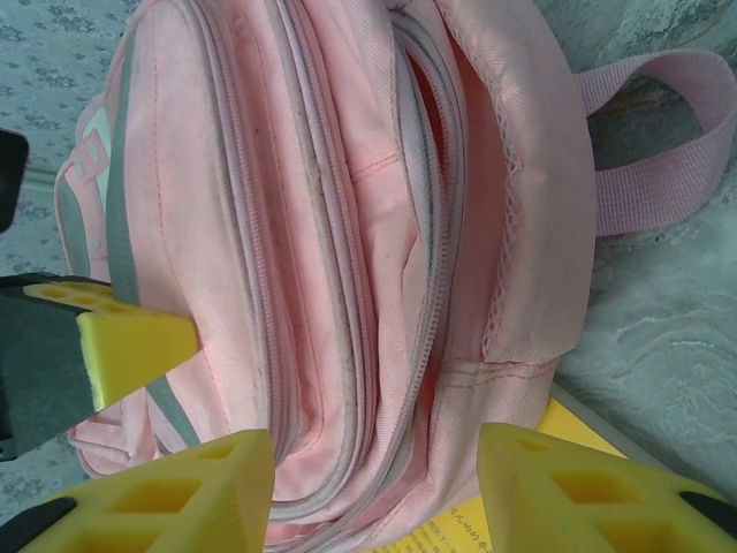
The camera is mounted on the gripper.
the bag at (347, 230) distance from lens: 0.14 m
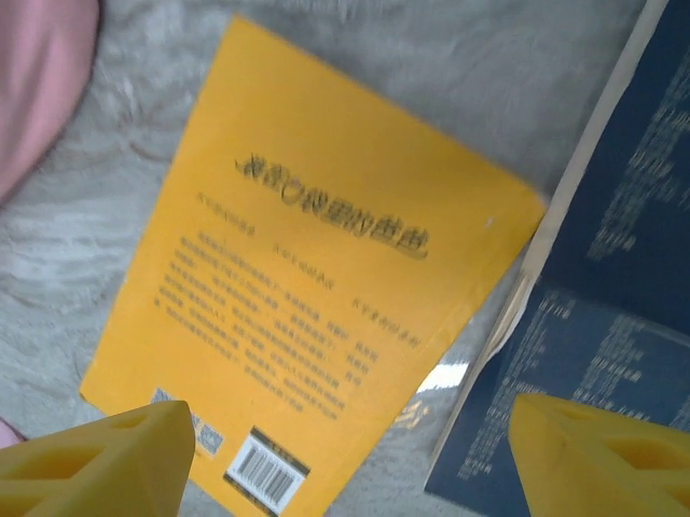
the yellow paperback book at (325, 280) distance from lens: 0.18 m
